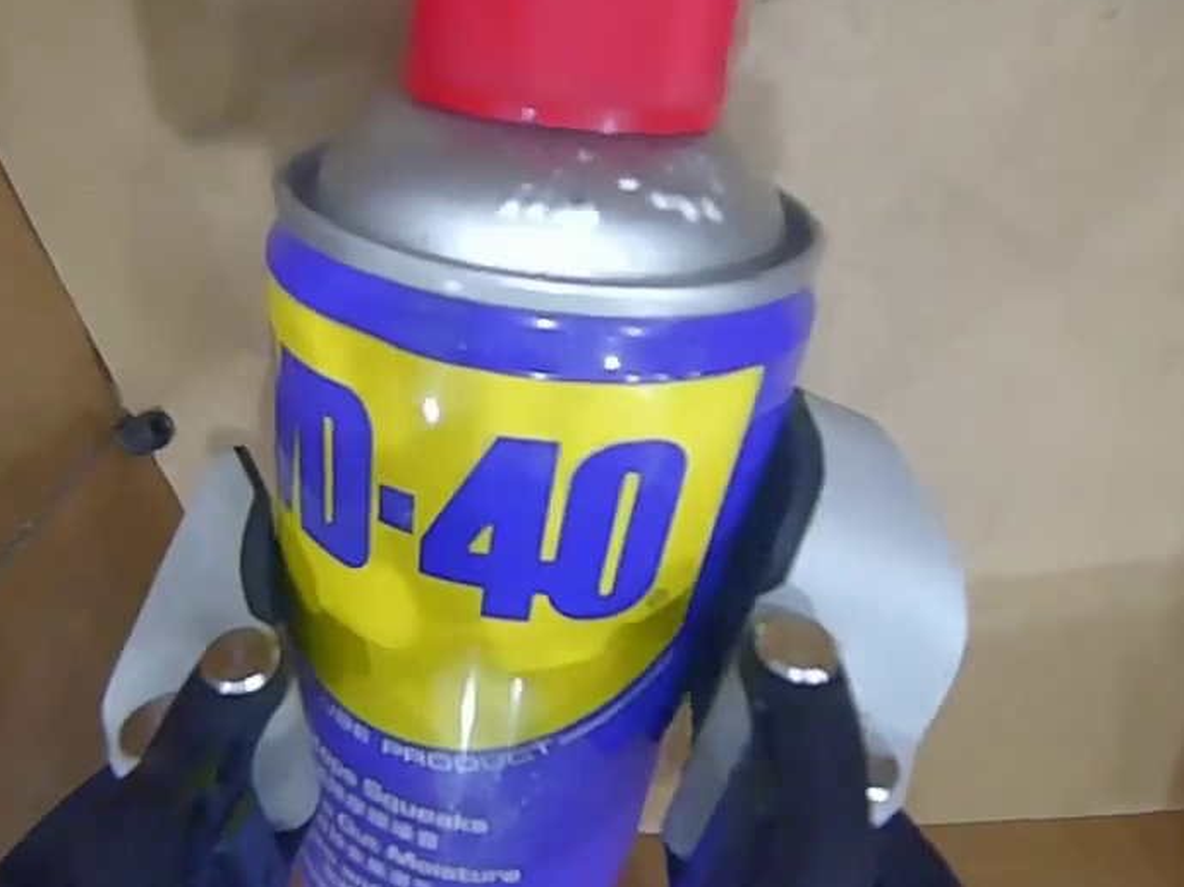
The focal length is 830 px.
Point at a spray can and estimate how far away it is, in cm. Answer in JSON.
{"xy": [543, 313], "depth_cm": 7.3}
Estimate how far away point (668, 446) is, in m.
0.08
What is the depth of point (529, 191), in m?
0.07
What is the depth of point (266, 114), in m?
0.13
